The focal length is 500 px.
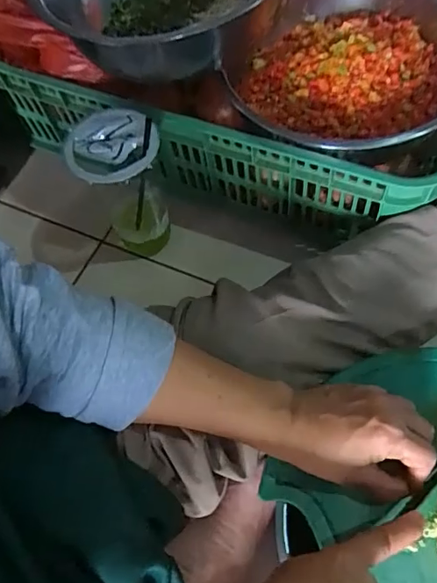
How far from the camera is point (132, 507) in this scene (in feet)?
1.102

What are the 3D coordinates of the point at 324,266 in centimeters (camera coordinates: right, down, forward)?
(9.8, -2.1, 46.3)

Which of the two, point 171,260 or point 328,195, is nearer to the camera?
point 328,195

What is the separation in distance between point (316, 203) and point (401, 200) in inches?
3.59

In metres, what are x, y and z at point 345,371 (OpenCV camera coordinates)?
(0.108, 0.070, 0.418)

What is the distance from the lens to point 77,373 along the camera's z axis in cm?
30.9

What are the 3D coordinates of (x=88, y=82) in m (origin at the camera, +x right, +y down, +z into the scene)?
(-0.134, -0.214, 0.543)

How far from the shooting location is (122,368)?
31.4cm

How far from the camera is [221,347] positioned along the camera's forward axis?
38.9 cm

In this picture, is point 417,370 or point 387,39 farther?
point 387,39

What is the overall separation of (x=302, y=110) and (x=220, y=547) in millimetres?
414

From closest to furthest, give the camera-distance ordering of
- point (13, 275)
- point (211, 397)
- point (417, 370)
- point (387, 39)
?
point (13, 275), point (211, 397), point (417, 370), point (387, 39)

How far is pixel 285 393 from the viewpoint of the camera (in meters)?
0.368

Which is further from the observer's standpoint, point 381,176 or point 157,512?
point 381,176

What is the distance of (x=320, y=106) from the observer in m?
0.507

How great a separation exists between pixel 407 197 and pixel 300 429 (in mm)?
249

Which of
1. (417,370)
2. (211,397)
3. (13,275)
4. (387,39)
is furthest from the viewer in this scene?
(387,39)

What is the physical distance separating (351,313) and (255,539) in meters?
0.207

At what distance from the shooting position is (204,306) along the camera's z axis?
1.378 feet

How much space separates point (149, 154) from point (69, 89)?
0.449 feet

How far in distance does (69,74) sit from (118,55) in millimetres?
127

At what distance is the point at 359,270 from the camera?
0.454 meters

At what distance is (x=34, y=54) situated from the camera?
21.69 inches
